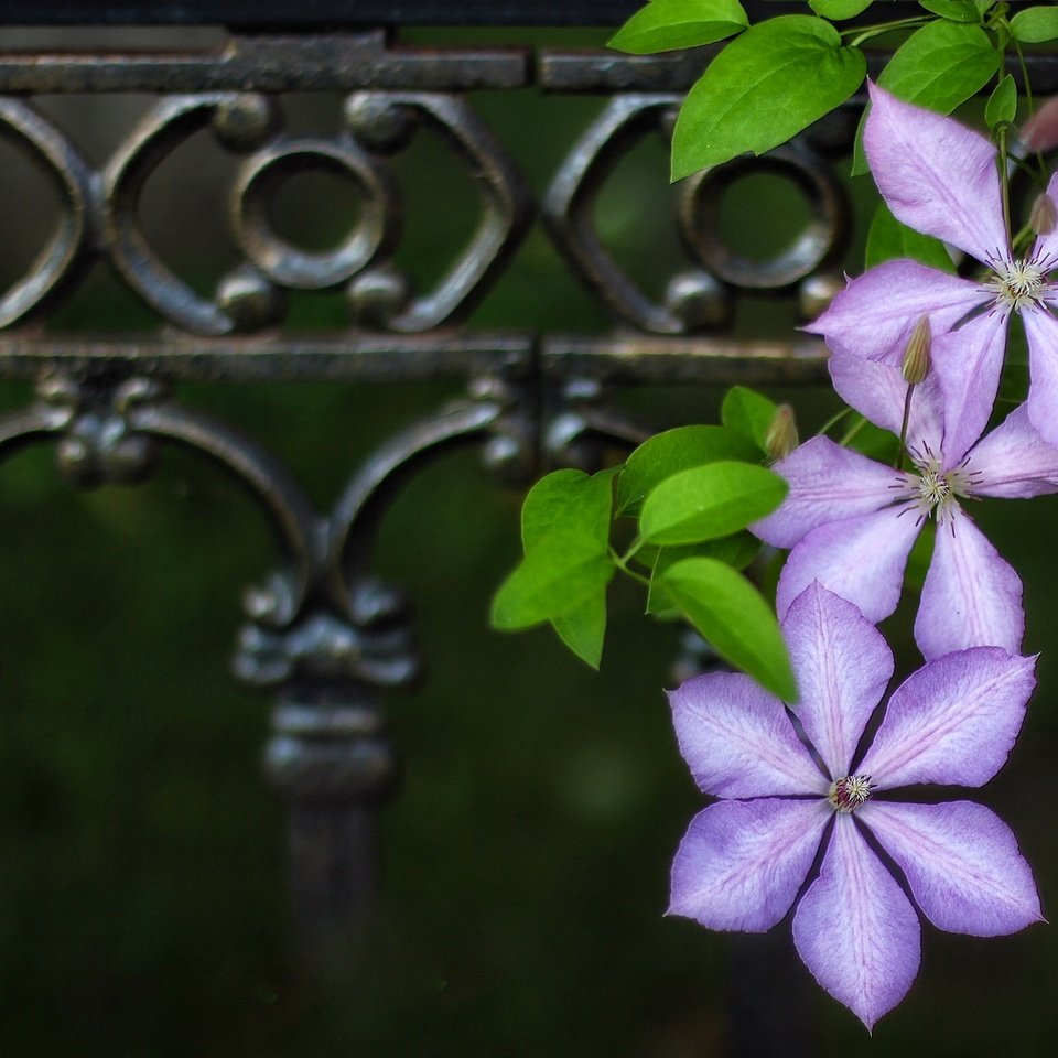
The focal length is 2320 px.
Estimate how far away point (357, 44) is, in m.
0.767
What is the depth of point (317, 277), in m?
0.794
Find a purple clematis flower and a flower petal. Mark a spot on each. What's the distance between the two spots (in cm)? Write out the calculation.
Purple clematis flower: pixel (841, 806), depth ≈ 69.6 cm
Flower petal: pixel (857, 928), depth ≈ 67.9 cm
Offset in the image plane ≈ 3.4 cm
Depth offset = 69.6 − 67.9 = 1.7 cm
Distance = √(offset in the image plane² + depth offset²) = √(3.4² + 1.7²) = 3.8 cm
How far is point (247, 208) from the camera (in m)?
0.795
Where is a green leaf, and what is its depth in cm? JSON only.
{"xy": [764, 90], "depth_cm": 68.4}
